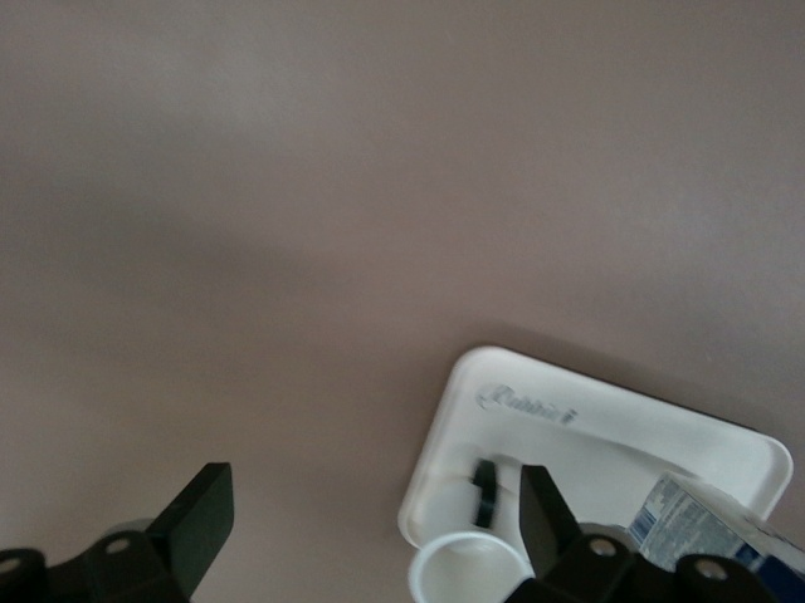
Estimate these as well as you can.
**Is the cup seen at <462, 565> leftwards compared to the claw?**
No.

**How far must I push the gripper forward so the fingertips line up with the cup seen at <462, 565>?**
Measured along the approach axis, the fingertips are short of the cup seen at <462, 565> by 24.8cm.

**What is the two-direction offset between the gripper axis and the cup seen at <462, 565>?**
To line the gripper up with the cup seen at <462, 565> in its own frame, it should move 5.9cm to the right and 18.9cm down.

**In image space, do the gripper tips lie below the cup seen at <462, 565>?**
No.

